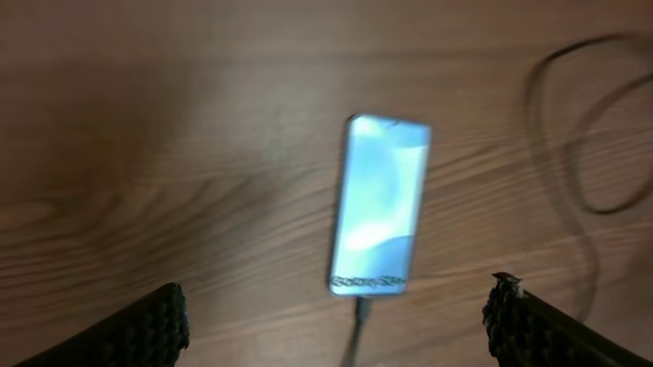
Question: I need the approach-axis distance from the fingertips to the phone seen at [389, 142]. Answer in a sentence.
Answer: Moving straight along its axis, the tool tip reaches the level of the phone seen at [389, 142] after 19.9 centimetres.

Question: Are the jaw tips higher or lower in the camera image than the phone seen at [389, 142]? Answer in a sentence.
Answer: In the camera image, the jaw tips appear lower than the phone seen at [389, 142].

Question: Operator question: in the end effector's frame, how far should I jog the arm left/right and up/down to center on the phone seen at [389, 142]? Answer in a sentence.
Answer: The sideways and vertical offset from the gripper's axis to the phone seen at [389, 142] is 5.3 centimetres right and 2.0 centimetres down.

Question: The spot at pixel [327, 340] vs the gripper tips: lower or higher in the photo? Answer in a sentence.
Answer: In the photo, the spot at pixel [327, 340] appears lower than the gripper tips.

